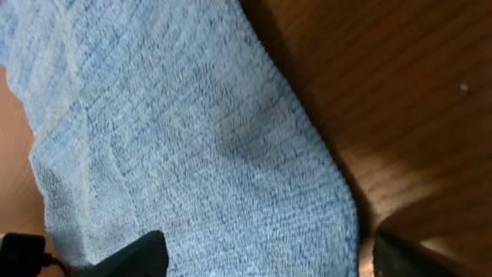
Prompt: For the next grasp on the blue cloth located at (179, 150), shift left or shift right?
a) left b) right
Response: a) left

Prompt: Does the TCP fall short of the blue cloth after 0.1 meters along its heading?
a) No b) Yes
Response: a) No

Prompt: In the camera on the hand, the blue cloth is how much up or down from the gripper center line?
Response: 0.013 meters up.

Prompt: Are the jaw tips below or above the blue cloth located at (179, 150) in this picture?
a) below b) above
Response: a) below

